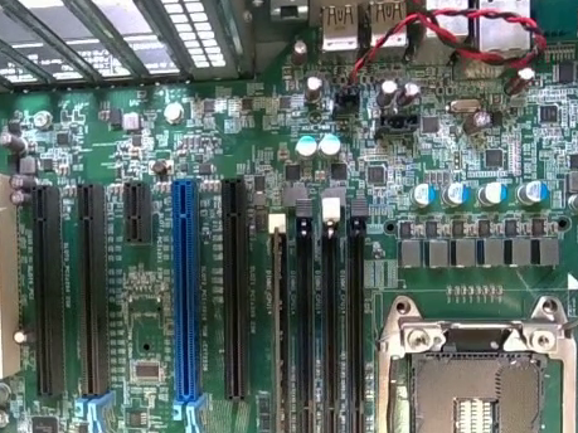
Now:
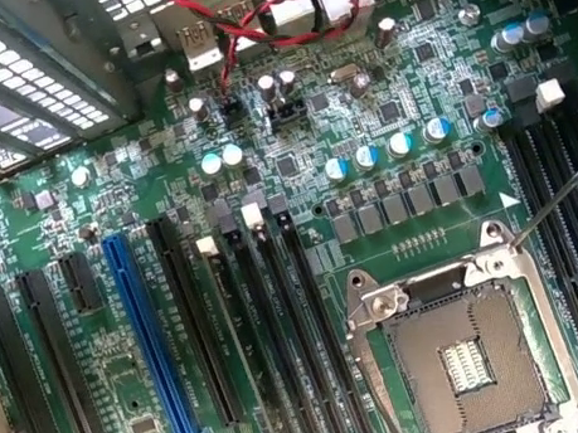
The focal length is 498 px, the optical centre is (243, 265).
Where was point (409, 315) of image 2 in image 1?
[440, 357]
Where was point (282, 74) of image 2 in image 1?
[408, 86]
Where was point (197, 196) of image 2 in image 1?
[279, 172]
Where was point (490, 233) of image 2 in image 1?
[545, 308]
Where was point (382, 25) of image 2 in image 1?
[521, 73]
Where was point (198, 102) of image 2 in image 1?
[316, 82]
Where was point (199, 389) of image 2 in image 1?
[214, 355]
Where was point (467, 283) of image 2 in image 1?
[506, 347]
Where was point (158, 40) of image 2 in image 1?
[304, 8]
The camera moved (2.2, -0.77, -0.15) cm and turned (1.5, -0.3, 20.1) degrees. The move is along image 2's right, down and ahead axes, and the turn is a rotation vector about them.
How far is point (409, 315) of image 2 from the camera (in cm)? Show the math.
Same point in image 1: (440, 357)
Lens distortion: small
Corrected for the turn = (440, 357) rotated by (-1.5, 0.3, -20.1) degrees = (466, 296)
Disparity in x = 466 − 409 = 57 px
Pixels from centre = 466 − 243 = 223 px
Depth = (focal length × move right − pixels from centre × move ahead) / disparity = (498 × 2.2 − 223 × (-0.15)) / 57 = (1095.6 − (-33.45)) / 57 = 1129.05 / 57 = 19.8 cm
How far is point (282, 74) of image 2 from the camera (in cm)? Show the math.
Same point in image 1: (408, 86)
Lens distortion: small
Corrected for the turn = (408, 86) rotated by (-1.5, 0.3, -20.1) degrees = (340, 54)
Disparity in x = 340 − 282 = 58 px
Pixels from centre = 340 − 243 = 97 px
Depth = (focal length × move right − pixels from centre × move ahead) / disparity = (498 × 2.2 − 97 × (-0.15)) / 58 = (1095.6 − (-14.55)) / 58 = 1110.15 / 58 = 19.1 cm
